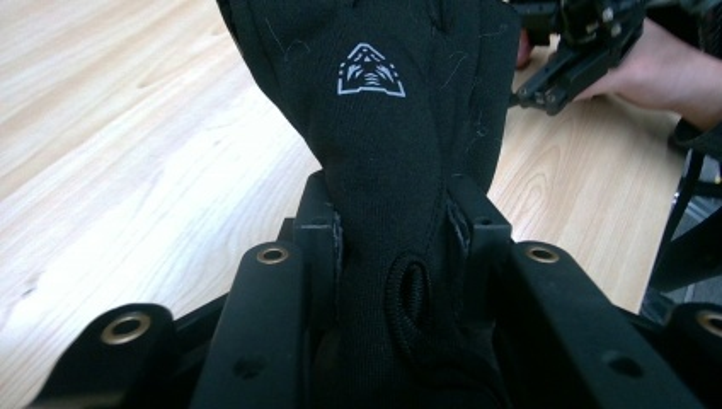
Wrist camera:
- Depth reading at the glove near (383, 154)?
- Looking through the camera, the glove near (383, 154) is about 8.9 centimetres away.
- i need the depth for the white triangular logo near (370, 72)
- The white triangular logo near (370, 72) lies at roughly 9.5 centimetres from the camera.
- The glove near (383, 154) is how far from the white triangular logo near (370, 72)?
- Measured in 3D, the distance from the white triangular logo near (370, 72) to the glove near (383, 154) is 2.3 centimetres.
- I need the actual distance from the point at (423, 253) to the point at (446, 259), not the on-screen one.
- The real-world distance between the point at (423, 253) and the point at (446, 259) is approximately 0.8 centimetres.
